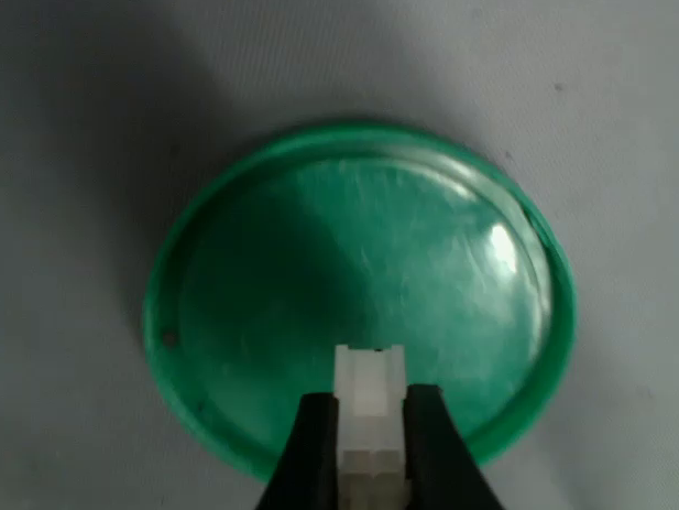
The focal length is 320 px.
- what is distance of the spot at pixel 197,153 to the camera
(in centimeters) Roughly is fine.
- around 12 cm
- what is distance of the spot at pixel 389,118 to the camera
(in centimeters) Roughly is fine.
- around 12 cm
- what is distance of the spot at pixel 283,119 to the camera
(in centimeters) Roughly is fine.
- around 12 cm
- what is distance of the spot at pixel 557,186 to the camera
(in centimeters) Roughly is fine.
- around 12 cm
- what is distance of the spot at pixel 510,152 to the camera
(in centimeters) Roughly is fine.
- around 12 cm
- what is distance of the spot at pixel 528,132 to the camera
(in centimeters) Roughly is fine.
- around 12 cm
